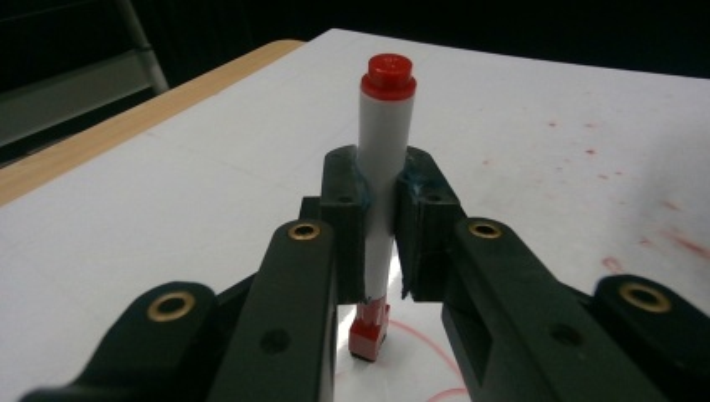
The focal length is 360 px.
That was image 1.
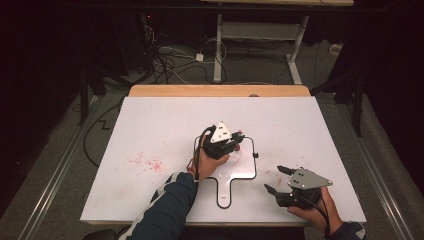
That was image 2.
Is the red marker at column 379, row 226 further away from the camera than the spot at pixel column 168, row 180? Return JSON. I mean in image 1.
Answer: {"result": false}
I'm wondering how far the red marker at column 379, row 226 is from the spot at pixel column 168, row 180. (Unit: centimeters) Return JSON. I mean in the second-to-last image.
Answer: {"result_cm": 20.6}
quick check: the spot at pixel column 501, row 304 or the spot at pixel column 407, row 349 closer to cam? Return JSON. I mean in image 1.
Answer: {"result": "spot at pixel column 501, row 304"}
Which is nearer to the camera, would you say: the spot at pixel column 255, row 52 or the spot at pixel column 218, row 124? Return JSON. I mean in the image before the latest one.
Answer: {"result": "spot at pixel column 218, row 124"}
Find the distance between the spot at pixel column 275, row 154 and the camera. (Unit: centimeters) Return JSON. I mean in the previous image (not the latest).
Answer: {"result_cm": 26.8}
